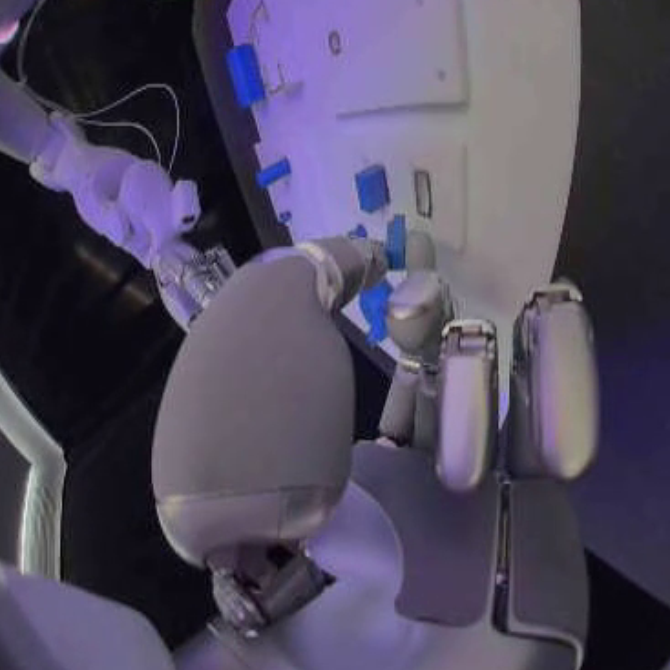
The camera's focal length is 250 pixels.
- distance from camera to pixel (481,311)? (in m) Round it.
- 0.14 meters.
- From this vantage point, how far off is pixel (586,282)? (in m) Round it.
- 0.07 meters.
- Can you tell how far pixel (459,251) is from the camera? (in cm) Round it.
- 13 centimeters.
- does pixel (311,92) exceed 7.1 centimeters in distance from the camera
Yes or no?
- Yes.
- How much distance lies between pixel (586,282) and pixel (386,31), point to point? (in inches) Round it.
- 6 inches.
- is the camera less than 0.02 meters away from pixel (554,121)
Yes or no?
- No.
